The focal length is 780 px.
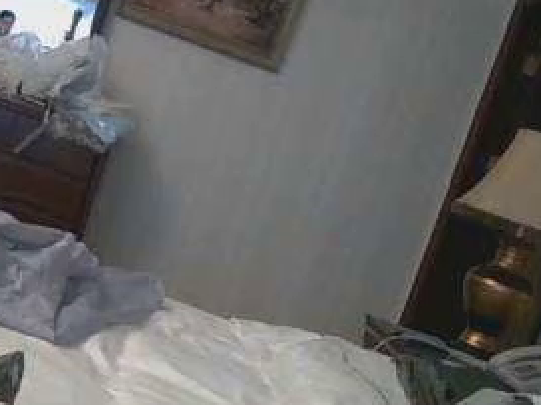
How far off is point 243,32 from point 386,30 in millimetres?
682

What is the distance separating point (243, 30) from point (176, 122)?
1.757 feet

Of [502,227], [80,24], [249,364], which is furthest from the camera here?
[80,24]

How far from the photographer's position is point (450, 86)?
3855mm

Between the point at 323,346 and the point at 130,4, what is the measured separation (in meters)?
2.474

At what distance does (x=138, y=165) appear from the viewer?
3676 millimetres

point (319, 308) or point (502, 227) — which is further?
point (319, 308)

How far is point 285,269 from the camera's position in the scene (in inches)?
150.82

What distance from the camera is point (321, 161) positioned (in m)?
3.803

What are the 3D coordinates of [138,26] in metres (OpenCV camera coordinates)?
(-0.623, -0.828, 3.608)

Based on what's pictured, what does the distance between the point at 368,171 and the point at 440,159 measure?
1.153ft

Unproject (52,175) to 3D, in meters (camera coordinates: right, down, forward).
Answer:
(-0.892, -0.110, 3.117)

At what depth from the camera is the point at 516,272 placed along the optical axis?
256.6cm

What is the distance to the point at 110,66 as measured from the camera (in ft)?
11.837

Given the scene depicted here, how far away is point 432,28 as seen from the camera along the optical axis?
3814 mm

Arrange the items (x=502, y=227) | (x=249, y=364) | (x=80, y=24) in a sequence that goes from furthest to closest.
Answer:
(x=80, y=24), (x=502, y=227), (x=249, y=364)

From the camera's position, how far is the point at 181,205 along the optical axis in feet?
12.229

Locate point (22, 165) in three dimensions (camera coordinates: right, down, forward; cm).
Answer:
(-101.2, -15.0, 309.4)

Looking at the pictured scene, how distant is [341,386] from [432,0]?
2889 millimetres

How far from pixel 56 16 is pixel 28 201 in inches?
37.26

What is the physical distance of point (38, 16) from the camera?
3.496 m

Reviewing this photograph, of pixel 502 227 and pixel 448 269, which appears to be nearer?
pixel 502 227

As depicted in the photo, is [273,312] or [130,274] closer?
[130,274]
